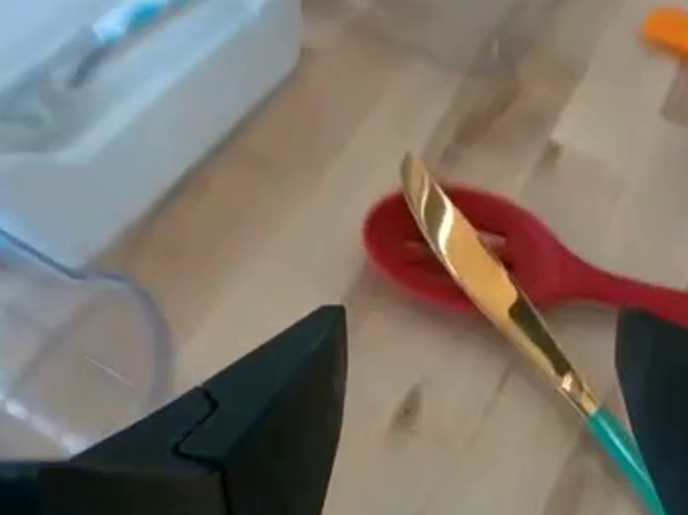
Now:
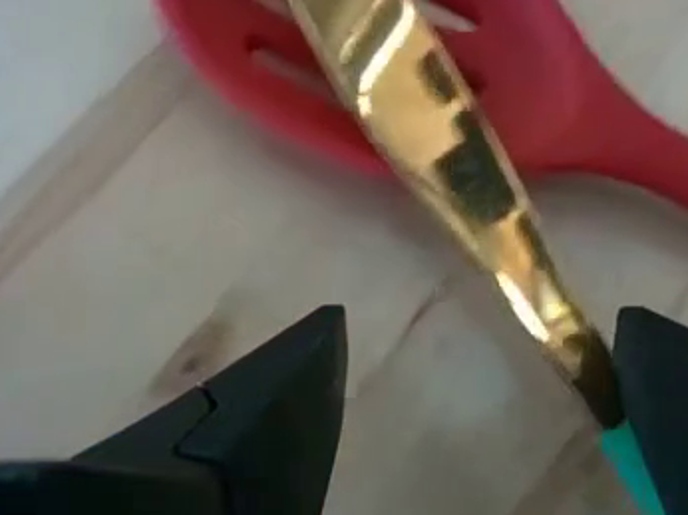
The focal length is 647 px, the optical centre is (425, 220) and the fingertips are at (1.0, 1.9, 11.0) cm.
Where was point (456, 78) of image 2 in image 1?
[501, 264]
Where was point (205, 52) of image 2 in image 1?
[389, 269]
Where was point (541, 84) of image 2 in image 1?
[540, 262]
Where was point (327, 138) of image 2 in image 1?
[449, 302]
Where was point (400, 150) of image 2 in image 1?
[483, 303]
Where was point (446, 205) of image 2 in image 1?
[506, 325]
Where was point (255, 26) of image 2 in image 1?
[409, 258]
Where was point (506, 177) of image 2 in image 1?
[530, 308]
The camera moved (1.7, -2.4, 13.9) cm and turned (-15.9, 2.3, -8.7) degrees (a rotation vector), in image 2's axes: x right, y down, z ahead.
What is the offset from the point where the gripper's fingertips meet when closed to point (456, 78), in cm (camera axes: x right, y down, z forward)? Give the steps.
Same point in image 1: (501, 264)
Lens distortion: small
With the camera's turn undone = (501, 264) rotated by (15.9, -2.3, 8.7) degrees = (482, 93)
Shift in x = 482 - 456 = 26 px
Pixels from centre = 482 - 425 = 57 px
Depth = (focal length * move right - pixels from centre * move ahead) / shift = (647 * 1.7 - 57 * 13.9) / 26 = (1099.9 - 792.3) / 26 = 307.6 / 26 = 11.8 cm
Right of the camera = (x - centre x) * depth / focal length = (456 - 425) * 11.8 / 647 = 0.6 cm
Down from the camera = (y - centre y) * depth / focal length = (78 - 220) * 11.8 / 647 = -2.6 cm
Offset = (right, down, depth) - fingertips = (0.6, -2.6, 11.8) - (1.0, 1.9, 11.0) = (-0.4, -4.5, 0.8) cm
Between the fingers? no
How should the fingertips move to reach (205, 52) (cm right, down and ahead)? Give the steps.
Same point in image 1: (389, 269)
Lens distortion: small
With the camera's turn undone = (389, 269) rotated by (15.9, -2.3, 8.7) degrees = (369, 80)
Shift in x = 369 - 205 = 164 px
Pixels from centre = 369 - 425 = -56 px
Depth = (focal length * move right - pixels from centre * move ahead) / shift = (647 * 1.7 - (-56) * 13.9) / 164 = (1099.9 - (-778.4)) / 164 = 1878.3 / 164 = 11.5 cm
Right of the camera = (x - centre x) * depth / focal length = (205 - 425) * 11.5 / 647 = -3.9 cm
Down from the camera = (y - centre y) * depth / focal length = (52 - 220) * 11.5 / 647 = -3.0 cm
Offset = (right, down, depth) - fingertips = (-3.9, -3.0, 11.5) - (1.0, 1.9, 11.0) = (-4.9, -4.9, 0.5) cm
Between the fingers? no
